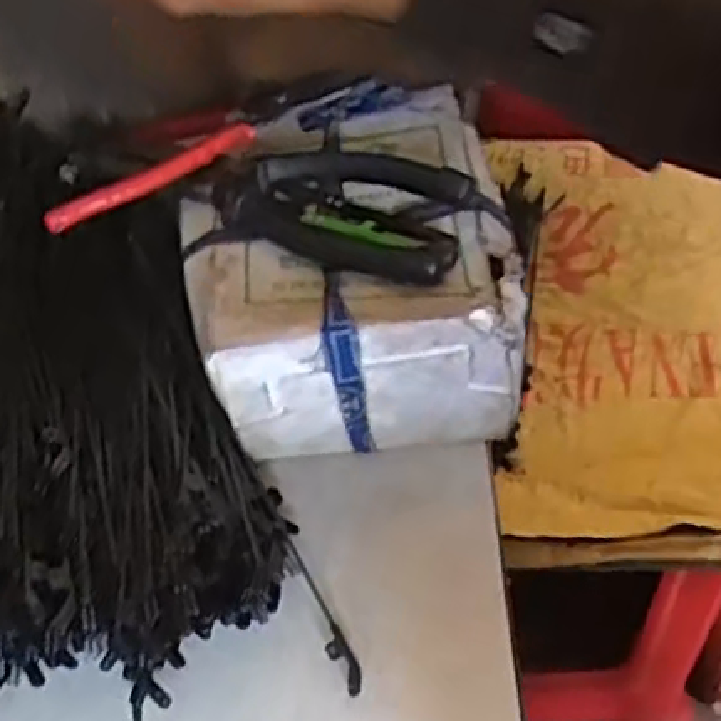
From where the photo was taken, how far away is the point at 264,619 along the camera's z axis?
372mm

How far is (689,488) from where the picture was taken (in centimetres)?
64.4

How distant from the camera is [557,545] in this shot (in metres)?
0.620

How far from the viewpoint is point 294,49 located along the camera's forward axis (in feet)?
1.538

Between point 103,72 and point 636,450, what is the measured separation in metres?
0.417

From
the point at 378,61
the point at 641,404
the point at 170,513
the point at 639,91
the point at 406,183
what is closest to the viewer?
the point at 170,513

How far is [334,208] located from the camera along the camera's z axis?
0.432 meters

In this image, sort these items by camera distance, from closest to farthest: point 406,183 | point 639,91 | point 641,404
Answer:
point 639,91 → point 406,183 → point 641,404

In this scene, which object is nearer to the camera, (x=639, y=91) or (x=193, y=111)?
(x=639, y=91)

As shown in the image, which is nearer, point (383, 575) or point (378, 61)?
point (383, 575)

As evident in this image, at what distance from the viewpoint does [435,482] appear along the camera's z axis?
1.367 ft

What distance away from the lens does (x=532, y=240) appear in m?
0.774

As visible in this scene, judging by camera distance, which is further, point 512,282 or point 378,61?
point 378,61

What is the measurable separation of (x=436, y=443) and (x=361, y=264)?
0.276 ft

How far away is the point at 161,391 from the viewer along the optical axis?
381 millimetres

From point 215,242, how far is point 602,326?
16.40 inches

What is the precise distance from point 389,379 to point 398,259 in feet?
0.171

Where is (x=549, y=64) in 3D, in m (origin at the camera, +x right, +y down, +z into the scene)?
(0.073, -0.113, 0.390)

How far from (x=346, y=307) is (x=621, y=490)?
0.343 metres

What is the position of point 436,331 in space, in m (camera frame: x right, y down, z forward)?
(0.028, -0.010, 0.366)

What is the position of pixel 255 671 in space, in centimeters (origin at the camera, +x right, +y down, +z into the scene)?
(-4.0, 11.9, 36.3)

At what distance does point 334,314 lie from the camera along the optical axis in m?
0.366

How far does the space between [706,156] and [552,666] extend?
2.200 feet
